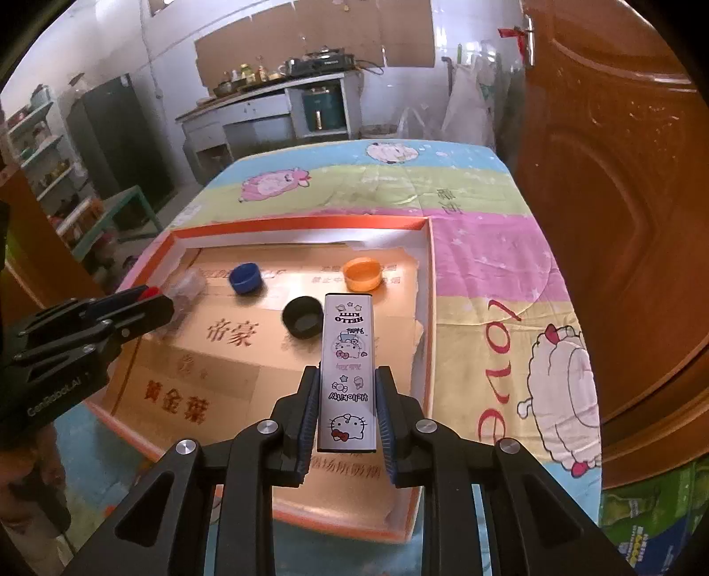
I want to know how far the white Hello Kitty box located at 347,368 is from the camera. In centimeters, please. 12.0 cm
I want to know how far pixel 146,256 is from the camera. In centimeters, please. 31.6 cm
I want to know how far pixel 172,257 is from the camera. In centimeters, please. 28.4 cm
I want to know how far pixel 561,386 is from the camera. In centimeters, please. 14.4 cm
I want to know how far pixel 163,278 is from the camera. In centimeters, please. 27.2 cm
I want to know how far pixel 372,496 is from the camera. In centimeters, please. 12.5 cm
